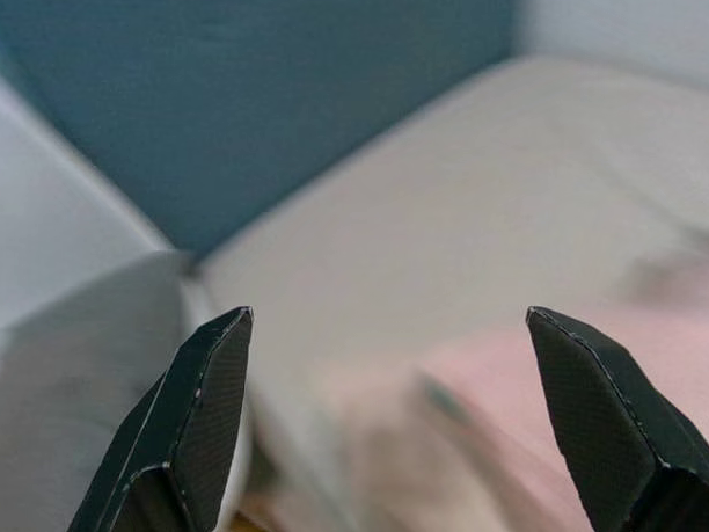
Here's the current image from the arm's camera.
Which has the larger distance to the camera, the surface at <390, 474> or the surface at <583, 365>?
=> the surface at <390, 474>
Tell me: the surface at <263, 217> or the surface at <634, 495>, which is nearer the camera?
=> the surface at <634, 495>
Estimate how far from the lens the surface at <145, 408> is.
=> 2.9 inches
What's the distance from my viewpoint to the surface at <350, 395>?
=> 19.0 inches
